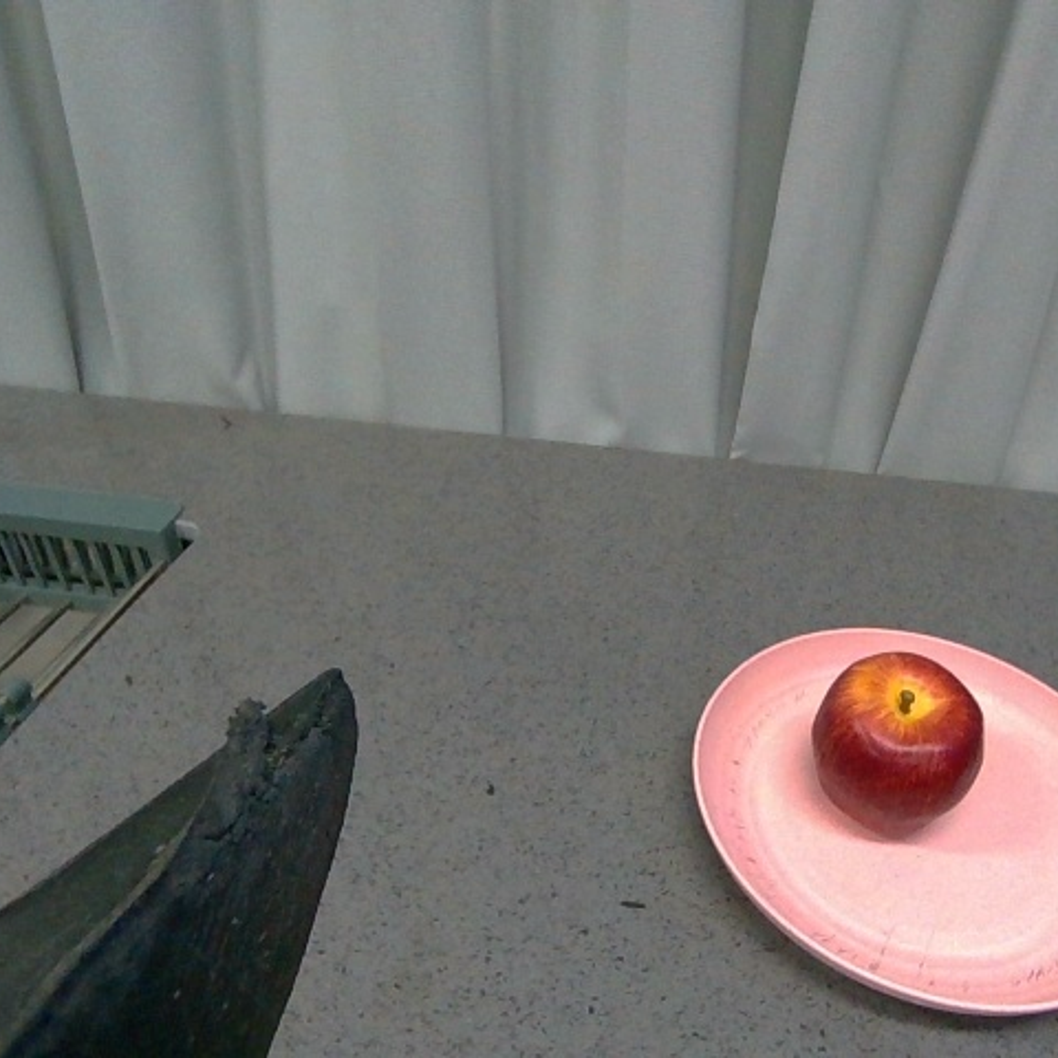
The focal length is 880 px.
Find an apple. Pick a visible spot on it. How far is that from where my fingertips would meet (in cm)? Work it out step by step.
Where the fingertips would meet: at (722, 702), depth ≈ 10.2 cm
Apple: at (895, 728), depth ≈ 39.7 cm
Ahead = object depth - fingertip depth = 39.7 - 10.2 = 29.5 cm
Right of the fingertips ≈ 10.9 cm
Down from the fingertips ≈ 6.6 cm
Straight-line distance = √(ahead² + right² + down²) = √(29.5² + 10.9² + 6.6²) = 32.1 cm
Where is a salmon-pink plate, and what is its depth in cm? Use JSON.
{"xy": [995, 913], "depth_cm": 39.6}
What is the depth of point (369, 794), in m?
0.439
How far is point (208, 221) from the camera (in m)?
0.718
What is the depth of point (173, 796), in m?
0.076
